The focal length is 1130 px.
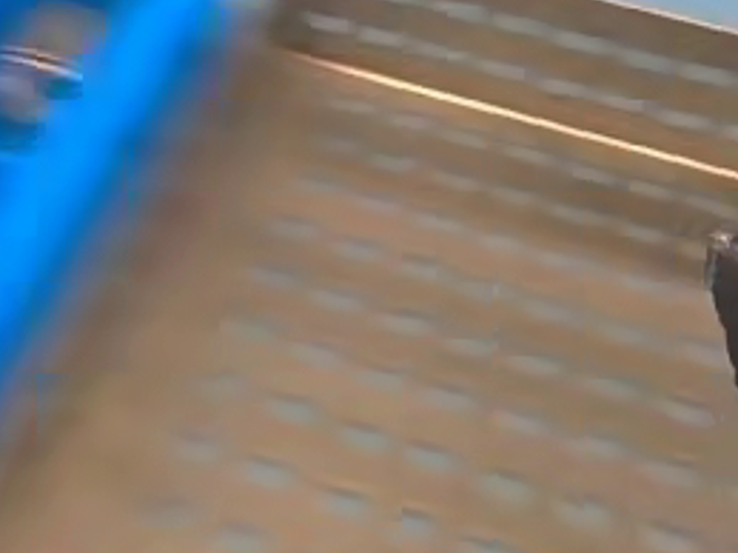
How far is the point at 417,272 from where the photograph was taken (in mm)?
275

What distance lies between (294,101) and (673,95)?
0.10 meters

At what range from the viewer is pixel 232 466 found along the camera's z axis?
0.24 meters

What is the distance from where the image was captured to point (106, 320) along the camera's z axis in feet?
0.82

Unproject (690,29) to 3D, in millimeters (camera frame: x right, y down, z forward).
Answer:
(79, -61, 286)

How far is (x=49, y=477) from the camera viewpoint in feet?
0.75

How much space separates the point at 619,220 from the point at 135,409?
130 millimetres

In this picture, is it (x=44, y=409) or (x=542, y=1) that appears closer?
(x=44, y=409)

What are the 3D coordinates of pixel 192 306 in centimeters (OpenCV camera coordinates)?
(-4.1, 0.7, 25.8)

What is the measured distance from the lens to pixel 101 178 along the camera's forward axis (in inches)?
8.85

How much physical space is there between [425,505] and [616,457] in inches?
1.72

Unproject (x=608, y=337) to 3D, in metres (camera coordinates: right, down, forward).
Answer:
(0.054, 0.013, 0.273)

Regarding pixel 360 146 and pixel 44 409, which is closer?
pixel 44 409

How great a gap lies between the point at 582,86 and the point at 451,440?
0.10 meters

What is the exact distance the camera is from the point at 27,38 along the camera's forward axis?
0.27m

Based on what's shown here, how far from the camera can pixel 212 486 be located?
235 mm

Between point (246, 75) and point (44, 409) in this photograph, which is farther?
point (246, 75)

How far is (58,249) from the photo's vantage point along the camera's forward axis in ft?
0.69

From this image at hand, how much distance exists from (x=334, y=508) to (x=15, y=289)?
0.08 metres

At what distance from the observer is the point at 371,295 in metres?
0.27

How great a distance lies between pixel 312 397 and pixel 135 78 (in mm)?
79
